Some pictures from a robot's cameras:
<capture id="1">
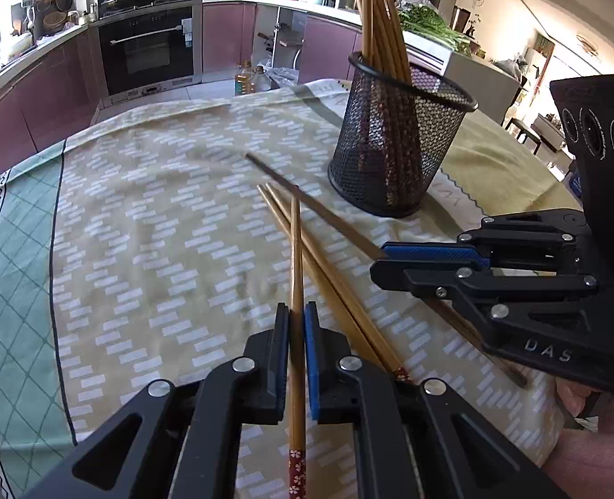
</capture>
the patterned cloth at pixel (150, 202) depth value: 16.7 centimeters
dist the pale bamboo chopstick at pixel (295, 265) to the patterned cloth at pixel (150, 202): 11.2 centimeters
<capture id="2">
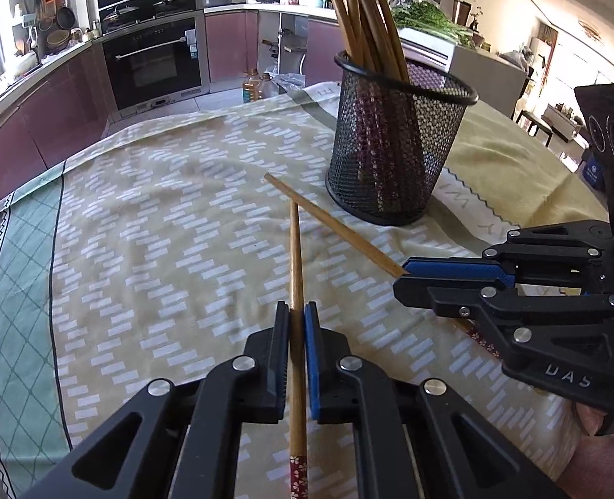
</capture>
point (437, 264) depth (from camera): 12.6 centimeters
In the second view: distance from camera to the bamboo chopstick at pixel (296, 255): 14.3 centimeters
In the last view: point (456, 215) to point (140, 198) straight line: 24.4 centimeters
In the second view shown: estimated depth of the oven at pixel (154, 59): 149.3 centimeters
